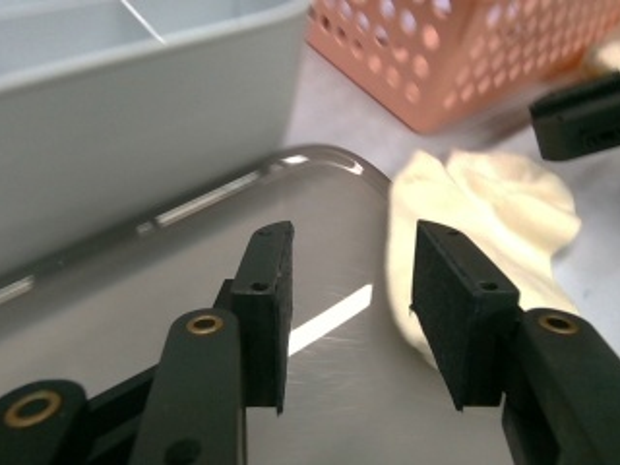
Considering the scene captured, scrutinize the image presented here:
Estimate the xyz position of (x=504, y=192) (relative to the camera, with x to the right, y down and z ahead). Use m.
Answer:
(0.092, -0.019, 0.198)

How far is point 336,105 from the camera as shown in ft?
0.801

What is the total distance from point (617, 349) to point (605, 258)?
0.048 meters

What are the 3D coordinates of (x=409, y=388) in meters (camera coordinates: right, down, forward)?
(0.036, 0.057, 0.152)

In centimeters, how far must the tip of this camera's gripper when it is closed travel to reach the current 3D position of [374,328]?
6.1

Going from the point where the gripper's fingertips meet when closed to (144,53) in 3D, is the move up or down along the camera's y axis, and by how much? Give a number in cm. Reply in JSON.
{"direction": "up", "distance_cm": 6.0}

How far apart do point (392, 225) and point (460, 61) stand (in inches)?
3.39

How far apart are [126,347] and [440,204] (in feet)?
0.467

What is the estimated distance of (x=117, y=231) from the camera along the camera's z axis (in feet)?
0.558

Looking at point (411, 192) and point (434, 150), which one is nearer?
point (411, 192)

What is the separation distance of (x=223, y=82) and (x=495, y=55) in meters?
0.147

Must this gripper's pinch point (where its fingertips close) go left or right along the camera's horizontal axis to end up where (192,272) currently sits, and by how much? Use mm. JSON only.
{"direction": "left", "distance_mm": 57}

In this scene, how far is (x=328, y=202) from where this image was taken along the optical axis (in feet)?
0.650

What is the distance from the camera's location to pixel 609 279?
19.3 cm

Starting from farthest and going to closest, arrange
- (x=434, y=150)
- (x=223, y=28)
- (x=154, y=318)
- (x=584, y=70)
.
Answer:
(x=584, y=70), (x=434, y=150), (x=154, y=318), (x=223, y=28)

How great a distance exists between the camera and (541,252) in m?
0.190

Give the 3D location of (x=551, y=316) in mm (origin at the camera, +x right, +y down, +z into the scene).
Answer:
(40, 14, 70)

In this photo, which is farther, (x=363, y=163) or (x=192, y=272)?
(x=363, y=163)

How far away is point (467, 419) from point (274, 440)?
0.069 metres

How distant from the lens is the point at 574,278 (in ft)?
0.633

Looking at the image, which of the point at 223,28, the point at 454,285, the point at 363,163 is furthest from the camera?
the point at 363,163

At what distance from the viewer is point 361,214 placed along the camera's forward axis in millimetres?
197

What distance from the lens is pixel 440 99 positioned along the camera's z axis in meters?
0.217

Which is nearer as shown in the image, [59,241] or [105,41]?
[59,241]

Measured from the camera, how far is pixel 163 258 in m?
0.170

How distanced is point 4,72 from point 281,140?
118 millimetres

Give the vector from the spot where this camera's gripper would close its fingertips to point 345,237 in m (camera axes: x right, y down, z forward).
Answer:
(0.006, -0.005, 0.074)
